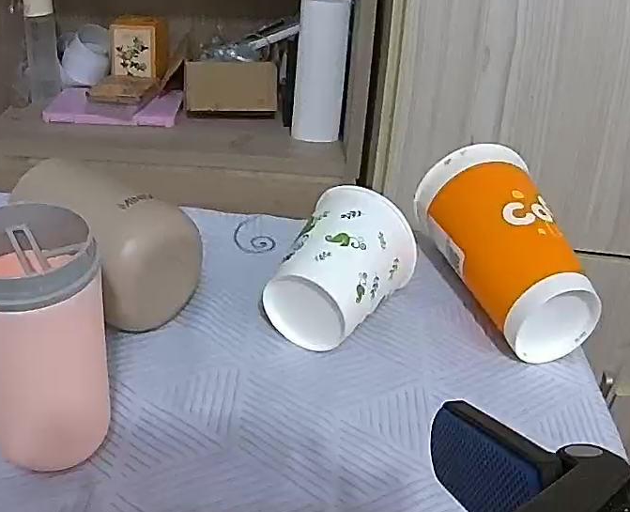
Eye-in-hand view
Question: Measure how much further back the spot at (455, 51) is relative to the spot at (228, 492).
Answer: Roughly 14.7 in farther from the camera.

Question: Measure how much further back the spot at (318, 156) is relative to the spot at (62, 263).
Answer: Roughly 23.1 in farther from the camera.

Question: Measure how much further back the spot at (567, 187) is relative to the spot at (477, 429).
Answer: Roughly 24.8 in farther from the camera.

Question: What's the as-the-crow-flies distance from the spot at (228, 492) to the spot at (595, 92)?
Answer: roughly 23.2 in

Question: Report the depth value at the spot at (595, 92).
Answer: It's 27.4 in away.

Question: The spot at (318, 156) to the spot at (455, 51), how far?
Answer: They're about 8.8 in apart.

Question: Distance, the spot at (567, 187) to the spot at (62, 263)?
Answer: Around 25.3 in.

